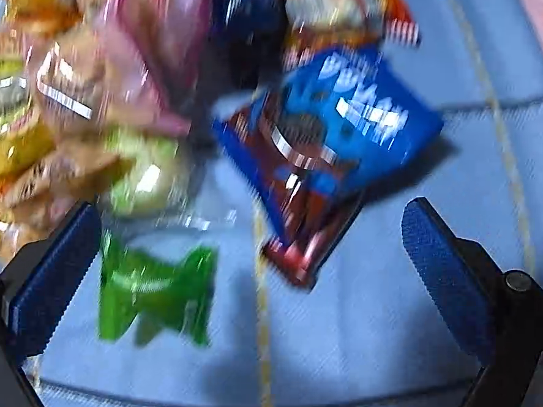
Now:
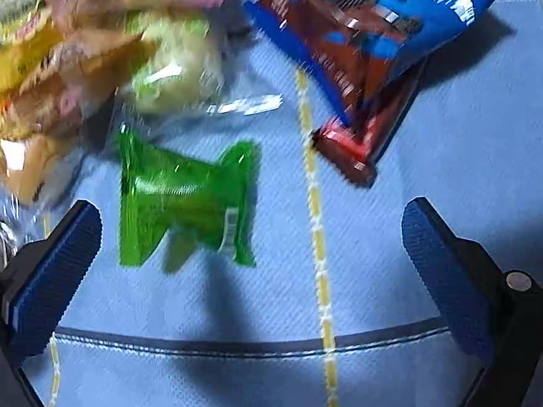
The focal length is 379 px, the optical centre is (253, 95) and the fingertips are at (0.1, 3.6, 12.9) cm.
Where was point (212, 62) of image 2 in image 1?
[178, 182]
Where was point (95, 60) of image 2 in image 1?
[80, 178]
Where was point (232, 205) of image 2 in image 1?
[192, 299]
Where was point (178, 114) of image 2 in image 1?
[149, 219]
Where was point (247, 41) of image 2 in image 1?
[213, 153]
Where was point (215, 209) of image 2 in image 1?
[177, 302]
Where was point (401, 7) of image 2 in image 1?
[343, 147]
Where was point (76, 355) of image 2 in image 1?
[58, 404]
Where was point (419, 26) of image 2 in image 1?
[355, 167]
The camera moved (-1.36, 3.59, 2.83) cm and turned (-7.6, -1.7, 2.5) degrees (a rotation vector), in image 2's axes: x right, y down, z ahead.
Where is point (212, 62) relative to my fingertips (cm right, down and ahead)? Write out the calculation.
Same point in image 1: (178, 182)
Lens distortion: small
With the camera's turn undone = (178, 182) rotated by (7.6, 1.7, -2.5) degrees = (194, 133)
Shift in y = 133 − 62 = 71 px
Pixels from centre = 133 − 95 = 38 px
Depth = (focal length × move down − pixels from centre × move ahead) / shift = (379 × 3.59 − 38 × 2.83) / 71 = (1360.61 − 107.54) / 71 = 1253.07 / 71 = 17.6 cm
Right of the camera = (x − centre x) × depth / focal length = (212 − 253) × 17.6 / 379 = -1.9 cm
Down from the camera = (y − centre y) × depth / focal length = (62 − 95) × 17.6 / 379 = -1.5 cm
Offset = (right, down, depth) − fingertips = (-1.9, -1.5, 17.6) − (0.1, 3.6, 12.9) = (-2.0, -5.1, 4.7) cm
Would the fingertips close on that exact spot? no
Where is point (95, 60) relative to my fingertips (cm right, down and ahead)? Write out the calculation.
Same point in image 1: (80, 178)
Lens distortion: too large to triangulate
Depth ≈ 15.1 cm
Right of the camera ≈ -6.7 cm
Down from the camera ≈ -1.5 cm
Offset = (right, down, depth) − fingertips = (-6.7, -1.5, 15.1) − (0.1, 3.6, 12.9) = (-6.8, -5.1, 2.2) cm
Would the fingertips close on that exact spot? no
